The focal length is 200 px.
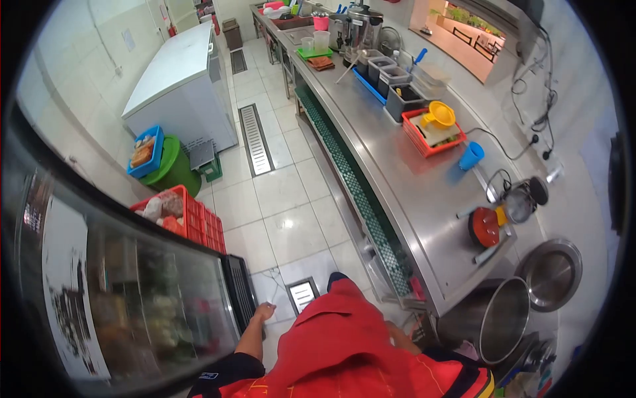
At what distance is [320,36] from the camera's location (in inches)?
43.66

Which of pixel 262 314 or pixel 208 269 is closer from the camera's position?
pixel 262 314

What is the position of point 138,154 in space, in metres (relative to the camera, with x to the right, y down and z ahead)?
(-1.288, -0.230, 1.065)

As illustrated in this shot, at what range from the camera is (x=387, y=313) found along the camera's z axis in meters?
1.121

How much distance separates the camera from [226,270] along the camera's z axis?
106.4 cm

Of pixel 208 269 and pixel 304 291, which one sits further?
pixel 304 291

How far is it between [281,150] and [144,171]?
1221 millimetres

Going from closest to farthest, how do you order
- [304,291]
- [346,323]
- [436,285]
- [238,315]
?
[346,323], [436,285], [238,315], [304,291]

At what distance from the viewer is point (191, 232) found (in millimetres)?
1012

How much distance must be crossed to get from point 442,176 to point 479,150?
9.50 inches

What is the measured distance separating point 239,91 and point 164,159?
1.406 metres

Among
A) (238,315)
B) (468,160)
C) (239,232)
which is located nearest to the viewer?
(468,160)

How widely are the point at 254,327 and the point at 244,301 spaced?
68.5 cm

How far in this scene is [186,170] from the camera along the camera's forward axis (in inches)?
54.96

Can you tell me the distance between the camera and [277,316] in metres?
1.206

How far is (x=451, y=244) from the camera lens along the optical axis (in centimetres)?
62.1

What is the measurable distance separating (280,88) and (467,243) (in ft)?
7.980

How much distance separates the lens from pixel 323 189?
163.1cm

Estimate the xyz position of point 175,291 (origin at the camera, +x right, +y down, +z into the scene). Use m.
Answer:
(-0.608, 0.461, 0.654)

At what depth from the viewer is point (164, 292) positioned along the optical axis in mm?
594

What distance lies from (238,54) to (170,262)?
3276 millimetres

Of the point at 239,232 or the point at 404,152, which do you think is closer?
the point at 404,152

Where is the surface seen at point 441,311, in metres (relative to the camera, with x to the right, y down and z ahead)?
(0.440, 0.433, 0.499)
